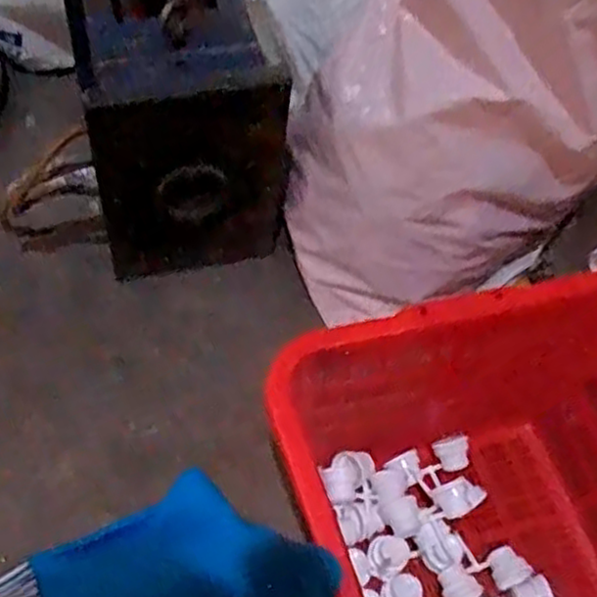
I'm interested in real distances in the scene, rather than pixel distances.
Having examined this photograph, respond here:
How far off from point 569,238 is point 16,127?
0.855m

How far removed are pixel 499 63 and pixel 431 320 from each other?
0.264 meters

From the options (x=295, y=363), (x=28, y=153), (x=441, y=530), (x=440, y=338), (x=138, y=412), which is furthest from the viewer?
(x=28, y=153)

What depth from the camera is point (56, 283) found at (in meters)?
1.049

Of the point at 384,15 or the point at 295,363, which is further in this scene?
the point at 384,15

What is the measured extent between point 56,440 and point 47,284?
233mm

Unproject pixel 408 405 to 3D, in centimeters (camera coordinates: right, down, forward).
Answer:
(13.2, 13.3, 89.1)

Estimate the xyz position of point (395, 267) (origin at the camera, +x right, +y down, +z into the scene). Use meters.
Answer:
(0.124, -0.036, 0.973)

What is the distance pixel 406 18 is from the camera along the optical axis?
852mm

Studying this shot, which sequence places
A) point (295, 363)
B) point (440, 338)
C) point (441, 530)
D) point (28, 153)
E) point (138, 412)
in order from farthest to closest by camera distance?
point (28, 153)
point (138, 412)
point (441, 530)
point (440, 338)
point (295, 363)

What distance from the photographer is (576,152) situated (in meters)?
0.835

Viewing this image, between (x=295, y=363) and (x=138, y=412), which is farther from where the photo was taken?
(x=138, y=412)

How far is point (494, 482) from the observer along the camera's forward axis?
97.6cm

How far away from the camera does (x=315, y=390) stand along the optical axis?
81.0 centimetres

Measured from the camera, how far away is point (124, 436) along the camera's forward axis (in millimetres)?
975

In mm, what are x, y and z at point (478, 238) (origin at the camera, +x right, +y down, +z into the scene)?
(219, -69, 941)

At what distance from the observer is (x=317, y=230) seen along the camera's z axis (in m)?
1.024

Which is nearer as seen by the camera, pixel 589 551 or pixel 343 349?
pixel 343 349

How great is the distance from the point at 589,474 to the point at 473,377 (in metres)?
0.202

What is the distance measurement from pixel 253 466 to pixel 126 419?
192mm

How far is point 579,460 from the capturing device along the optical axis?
0.928 meters

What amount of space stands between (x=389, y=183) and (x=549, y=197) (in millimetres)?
181

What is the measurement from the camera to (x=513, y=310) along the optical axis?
785 millimetres
